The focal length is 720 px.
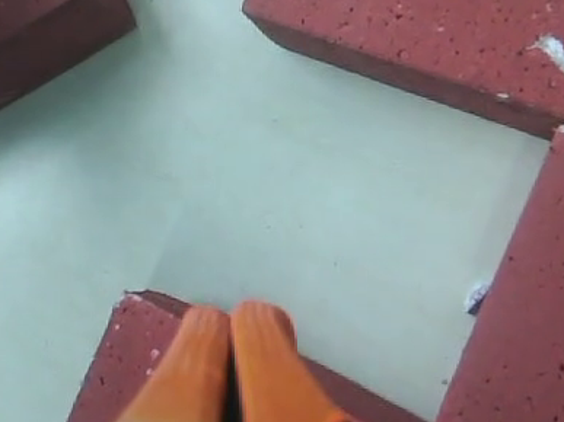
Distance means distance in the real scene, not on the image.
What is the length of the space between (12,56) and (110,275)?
115mm

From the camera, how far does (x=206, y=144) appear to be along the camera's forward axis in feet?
1.100

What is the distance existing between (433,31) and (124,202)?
0.168 m

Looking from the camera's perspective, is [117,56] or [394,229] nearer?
[394,229]

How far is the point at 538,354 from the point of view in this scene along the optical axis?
0.240 metres

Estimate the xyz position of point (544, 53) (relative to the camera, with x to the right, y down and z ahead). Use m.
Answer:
(0.089, -0.054, 0.249)

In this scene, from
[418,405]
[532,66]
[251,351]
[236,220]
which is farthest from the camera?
[236,220]

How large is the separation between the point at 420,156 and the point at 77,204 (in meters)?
0.168

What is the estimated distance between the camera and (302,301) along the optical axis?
12.42 inches

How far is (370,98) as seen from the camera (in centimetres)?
31.4

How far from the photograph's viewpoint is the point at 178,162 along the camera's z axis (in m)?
0.339

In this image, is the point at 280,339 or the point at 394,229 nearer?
the point at 280,339

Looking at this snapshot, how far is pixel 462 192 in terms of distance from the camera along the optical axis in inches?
11.78

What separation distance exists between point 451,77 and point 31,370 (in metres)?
0.242

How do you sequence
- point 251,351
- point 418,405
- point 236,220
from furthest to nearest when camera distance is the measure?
point 236,220 > point 418,405 > point 251,351

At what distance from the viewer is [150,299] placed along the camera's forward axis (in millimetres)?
287

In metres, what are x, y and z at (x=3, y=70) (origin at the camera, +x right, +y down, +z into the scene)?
(-0.135, -0.068, 0.339)

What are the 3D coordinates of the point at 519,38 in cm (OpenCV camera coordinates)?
(8.2, -6.0, 25.2)

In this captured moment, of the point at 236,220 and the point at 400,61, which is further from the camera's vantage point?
the point at 236,220

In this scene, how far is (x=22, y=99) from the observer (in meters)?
0.369

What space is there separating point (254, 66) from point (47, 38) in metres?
0.098

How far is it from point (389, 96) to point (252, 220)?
8.2 centimetres

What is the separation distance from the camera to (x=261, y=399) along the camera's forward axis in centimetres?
8.8
